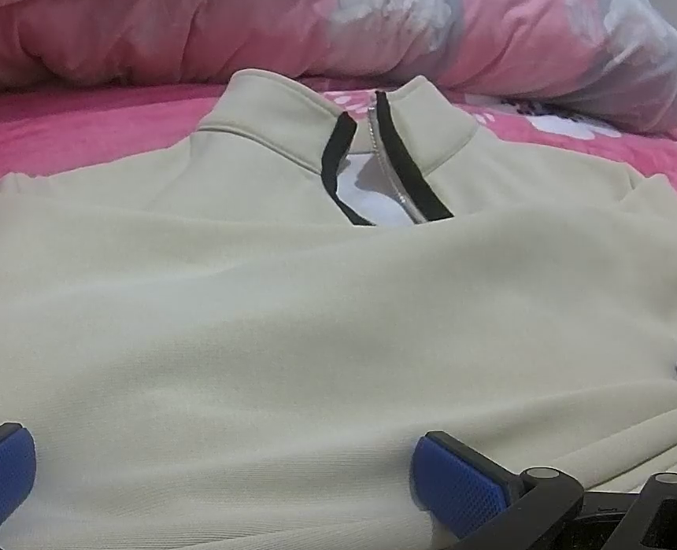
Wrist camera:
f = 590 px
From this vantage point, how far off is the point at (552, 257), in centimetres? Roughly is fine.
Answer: About 24 cm.
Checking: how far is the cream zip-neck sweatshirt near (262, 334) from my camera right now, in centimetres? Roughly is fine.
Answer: About 16 cm.
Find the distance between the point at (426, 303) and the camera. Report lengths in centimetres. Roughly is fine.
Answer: About 19 cm.
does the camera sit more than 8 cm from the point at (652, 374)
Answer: Yes.
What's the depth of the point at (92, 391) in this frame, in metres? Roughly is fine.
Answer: About 0.14 m.
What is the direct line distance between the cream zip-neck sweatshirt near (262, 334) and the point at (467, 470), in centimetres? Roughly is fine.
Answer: About 7 cm.
